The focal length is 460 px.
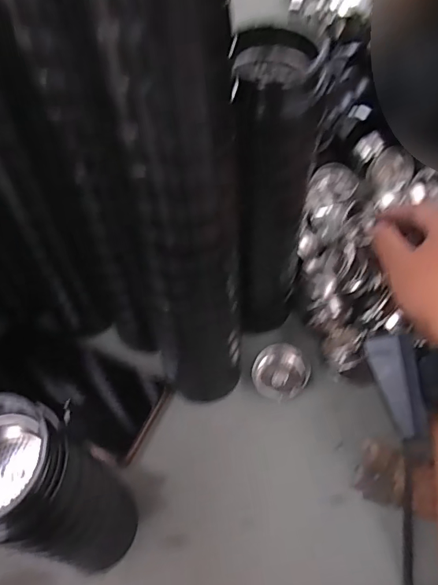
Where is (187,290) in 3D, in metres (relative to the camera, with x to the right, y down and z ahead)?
(-0.020, -0.001, 0.285)

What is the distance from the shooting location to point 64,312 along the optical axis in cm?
40.9

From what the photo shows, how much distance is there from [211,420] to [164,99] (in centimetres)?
25.4

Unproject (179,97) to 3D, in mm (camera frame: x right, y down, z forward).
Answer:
(-17, -82, 198)

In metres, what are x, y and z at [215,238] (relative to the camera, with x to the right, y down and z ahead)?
(-0.002, -0.030, 0.260)

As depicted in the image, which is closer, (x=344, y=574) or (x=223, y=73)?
(x=223, y=73)

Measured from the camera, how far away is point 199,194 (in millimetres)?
234

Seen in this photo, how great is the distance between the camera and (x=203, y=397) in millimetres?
375

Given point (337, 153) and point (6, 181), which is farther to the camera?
point (337, 153)

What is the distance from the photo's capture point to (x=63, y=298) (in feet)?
1.30

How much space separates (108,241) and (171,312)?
6.8 cm

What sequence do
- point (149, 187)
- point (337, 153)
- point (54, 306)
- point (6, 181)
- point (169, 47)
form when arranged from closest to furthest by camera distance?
1. point (169, 47)
2. point (149, 187)
3. point (6, 181)
4. point (54, 306)
5. point (337, 153)

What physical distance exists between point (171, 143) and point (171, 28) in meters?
0.05

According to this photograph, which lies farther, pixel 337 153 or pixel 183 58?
pixel 337 153

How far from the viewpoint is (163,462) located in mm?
351

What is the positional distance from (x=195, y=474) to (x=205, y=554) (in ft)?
0.18

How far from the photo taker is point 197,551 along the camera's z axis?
0.32 meters

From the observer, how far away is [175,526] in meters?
0.33

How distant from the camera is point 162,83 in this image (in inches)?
7.57

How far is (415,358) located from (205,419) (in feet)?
0.55

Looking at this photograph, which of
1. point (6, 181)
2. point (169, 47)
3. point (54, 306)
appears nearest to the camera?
point (169, 47)

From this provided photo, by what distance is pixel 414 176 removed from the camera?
491mm

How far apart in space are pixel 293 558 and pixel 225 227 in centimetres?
23.7
